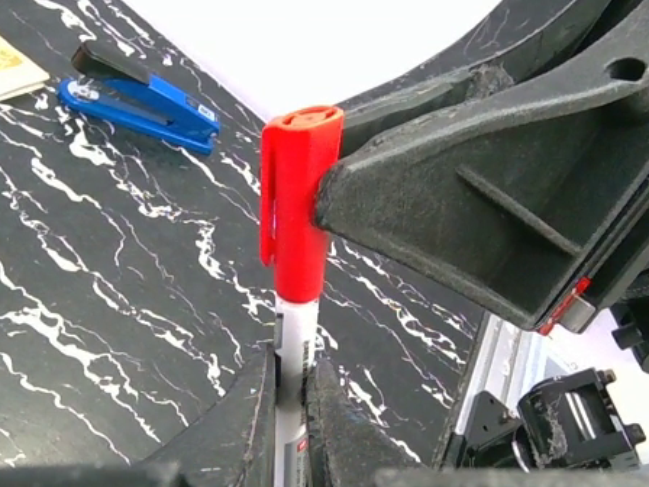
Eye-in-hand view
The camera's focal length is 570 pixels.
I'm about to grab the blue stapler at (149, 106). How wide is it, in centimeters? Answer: Around 5.4 centimeters across.
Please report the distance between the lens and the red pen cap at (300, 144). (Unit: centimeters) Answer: 10.1 centimeters, roughly.
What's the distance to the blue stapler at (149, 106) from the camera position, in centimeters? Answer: Depth: 54.0 centimeters.
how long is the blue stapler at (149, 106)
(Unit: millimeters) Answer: Somewhere around 138 millimeters.
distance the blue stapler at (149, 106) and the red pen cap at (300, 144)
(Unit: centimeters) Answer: Around 48.7 centimeters.
